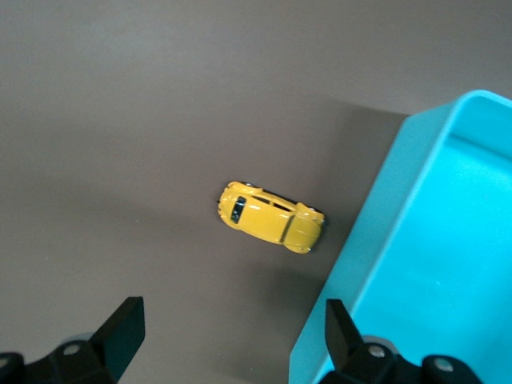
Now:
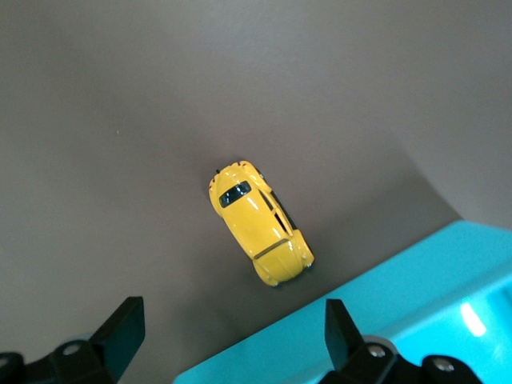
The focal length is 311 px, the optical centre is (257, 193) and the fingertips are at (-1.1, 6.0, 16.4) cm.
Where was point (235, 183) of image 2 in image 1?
[234, 201]
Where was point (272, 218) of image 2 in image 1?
[273, 208]
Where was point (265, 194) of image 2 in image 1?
[258, 196]
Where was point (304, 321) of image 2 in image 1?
[347, 265]
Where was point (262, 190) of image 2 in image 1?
[255, 194]
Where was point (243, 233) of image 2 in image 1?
[262, 231]
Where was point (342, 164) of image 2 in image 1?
[296, 138]
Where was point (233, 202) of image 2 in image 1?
[241, 215]
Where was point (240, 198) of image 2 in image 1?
[243, 209]
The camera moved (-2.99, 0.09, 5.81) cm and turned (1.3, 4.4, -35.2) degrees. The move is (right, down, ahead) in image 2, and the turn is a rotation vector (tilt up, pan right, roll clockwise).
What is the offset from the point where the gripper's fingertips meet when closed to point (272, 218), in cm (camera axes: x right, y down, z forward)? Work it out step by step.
Same point in image 1: (273, 208)
Lens distortion: small
With the camera's turn undone = (273, 208) rotated by (-1.3, -4.4, 35.2) degrees = (237, 214)
Disparity in x = 237 − 272 = -35 px
Pixels from centre = 237 − 257 = -20 px
Depth = (focal length × move right − pixels from centre × move ahead) / disparity = (311 × (-2.99) − (-20) × 5.81) / (-35) = (-929.89 − (-116.2)) / (-35) = -813.69 / (-35) = 23.2 cm
Right of the camera = (x − centre x) × depth / focal length = (272 − 257) × 23.2 / 311 = 1.1 cm
Down from the camera = (y − centre y) × depth / focal length = (218 − 193) × 23.2 / 311 = 1.9 cm
Offset = (right, down, depth) − fingertips = (1.1, 1.9, 23.2) − (-1.1, 6.0, 16.4) = (2.2, -4.1, 6.8) cm
If I closed now, would that point be between the fingertips? no
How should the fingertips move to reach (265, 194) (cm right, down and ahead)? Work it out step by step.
Same point in image 1: (258, 196)
Lens distortion: small
With the camera's turn undone = (258, 196) rotated by (-1.3, -4.4, 35.2) degrees = (232, 196)
Disparity in x = 232 − 265 = -33 px
Pixels from centre = 232 − 257 = -25 px
Depth = (focal length × move right − pixels from centre × move ahead) / disparity = (311 × (-2.99) − (-25) × 5.81) / (-33) = (-929.89 − (-145.25)) / (-33) = -784.64 / (-33) = 23.8 cm
Right of the camera = (x − centre x) × depth / focal length = (265 − 257) × 23.8 / 311 = 0.6 cm
Down from the camera = (y − centre y) × depth / focal length = (194 − 193) × 23.8 / 311 = 0.1 cm
Offset = (right, down, depth) − fingertips = (0.6, 0.1, 23.8) − (-1.1, 6.0, 16.4) = (1.7, -5.9, 7.4) cm
If I closed now, would that point be between the fingertips? no
